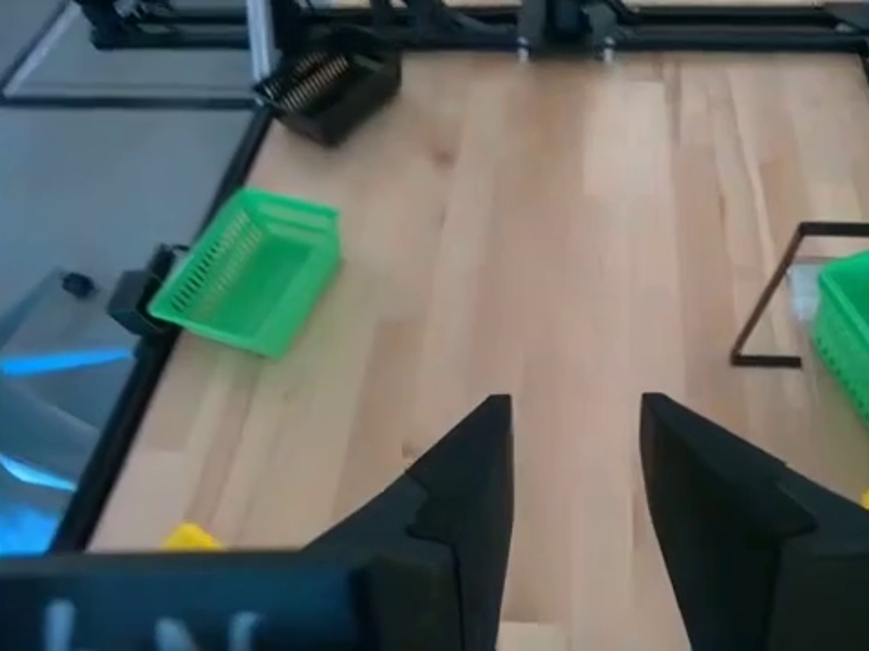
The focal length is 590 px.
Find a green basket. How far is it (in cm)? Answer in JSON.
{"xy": [241, 290], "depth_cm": 58.5}
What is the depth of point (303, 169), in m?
0.67
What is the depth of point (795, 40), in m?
0.73
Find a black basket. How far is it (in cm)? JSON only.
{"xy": [330, 84], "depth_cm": 72.5}
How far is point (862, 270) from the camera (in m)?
0.32
